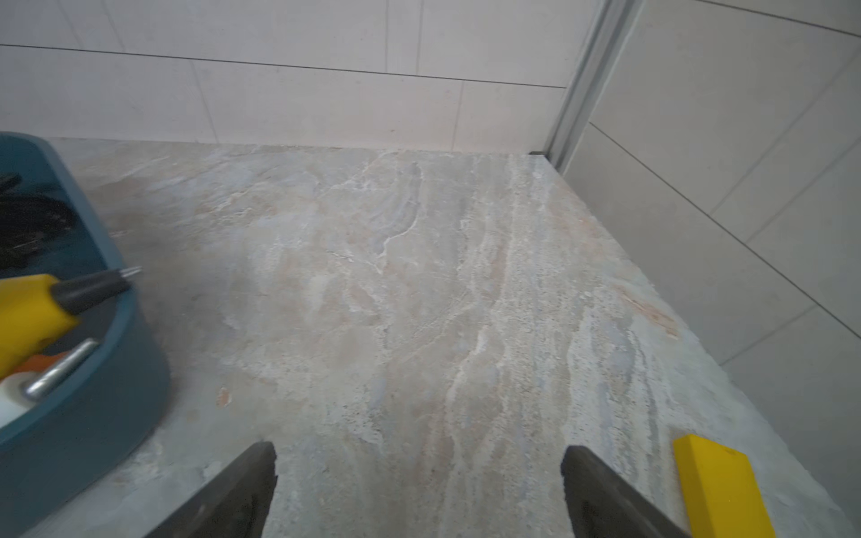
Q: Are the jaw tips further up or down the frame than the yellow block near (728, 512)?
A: The jaw tips are further up in the frame.
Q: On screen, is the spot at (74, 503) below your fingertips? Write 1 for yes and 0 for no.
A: 1.
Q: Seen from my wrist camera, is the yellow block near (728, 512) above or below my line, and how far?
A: It's 0.073 meters down.
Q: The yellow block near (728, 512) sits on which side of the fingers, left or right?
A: The answer is right.
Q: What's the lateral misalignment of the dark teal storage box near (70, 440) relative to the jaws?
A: 0.134 meters left, approximately.
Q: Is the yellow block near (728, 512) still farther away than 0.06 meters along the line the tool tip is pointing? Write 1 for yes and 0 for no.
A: 0
